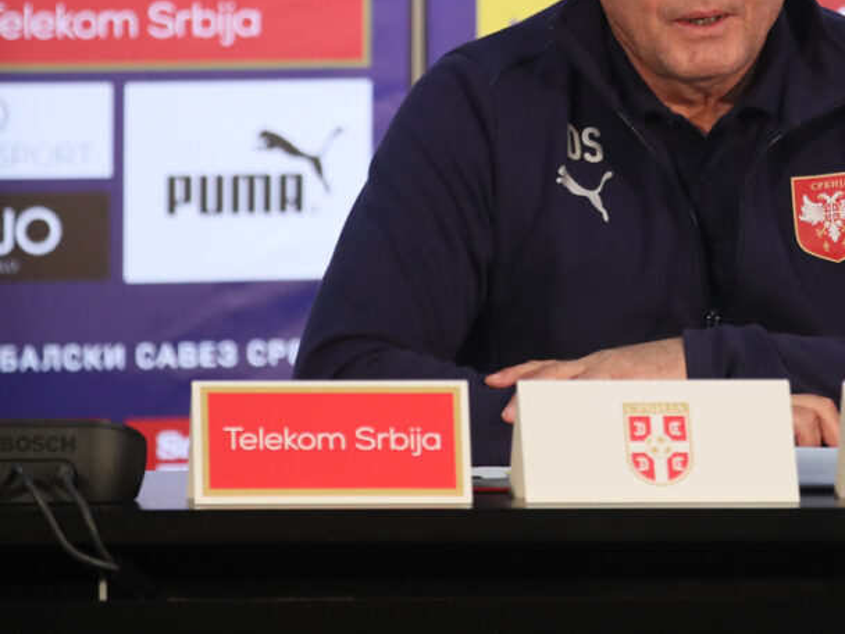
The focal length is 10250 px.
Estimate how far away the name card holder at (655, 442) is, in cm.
690.8
